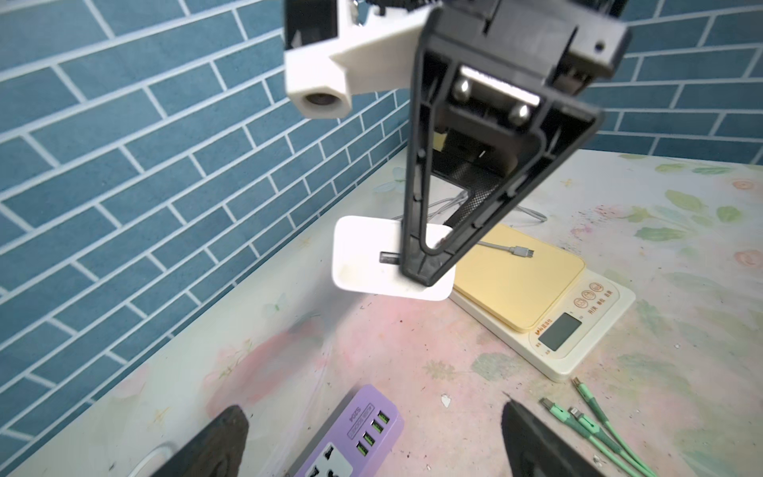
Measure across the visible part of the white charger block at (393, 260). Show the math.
Actual size ≈ 3.1 cm
Opposite edges: (389, 295), (398, 221)
Size in the image = √((398 - 389)² + (295 - 221)²) = 75 px
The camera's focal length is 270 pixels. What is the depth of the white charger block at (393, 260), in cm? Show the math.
Depth = focal length × actual size / size in the image = 270 × 3.1 / 75 = 11.2 cm
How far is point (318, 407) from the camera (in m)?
0.307
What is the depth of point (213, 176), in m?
0.425
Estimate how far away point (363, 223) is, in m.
0.114
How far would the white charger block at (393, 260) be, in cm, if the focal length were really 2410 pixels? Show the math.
Depth = focal length × actual size / size in the image = 2410 × 3.1 / 75 = 99.6 cm
